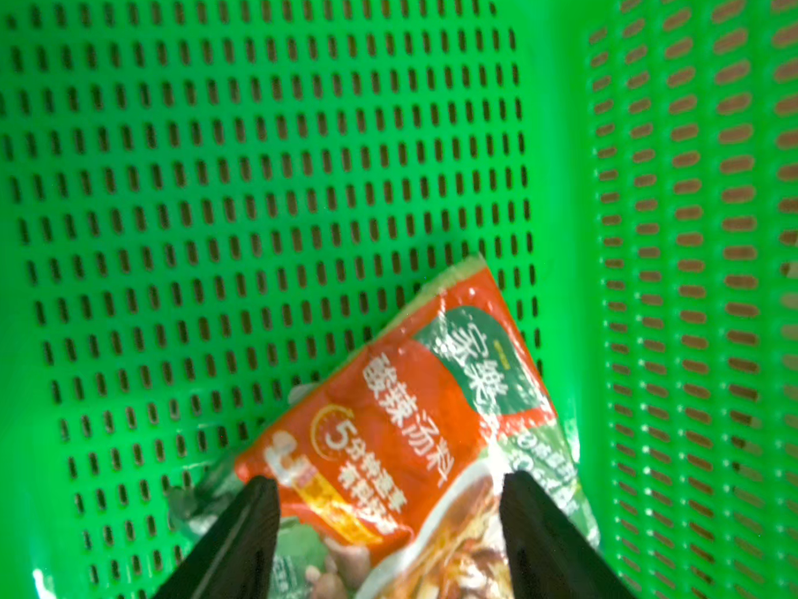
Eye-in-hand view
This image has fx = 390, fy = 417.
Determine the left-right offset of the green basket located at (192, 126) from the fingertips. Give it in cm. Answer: left by 6.7
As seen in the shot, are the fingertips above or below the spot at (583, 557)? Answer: above
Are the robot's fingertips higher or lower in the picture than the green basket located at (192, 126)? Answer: lower
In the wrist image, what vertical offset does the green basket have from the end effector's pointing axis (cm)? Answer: up by 6.8
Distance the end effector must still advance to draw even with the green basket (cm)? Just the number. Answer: 7.2
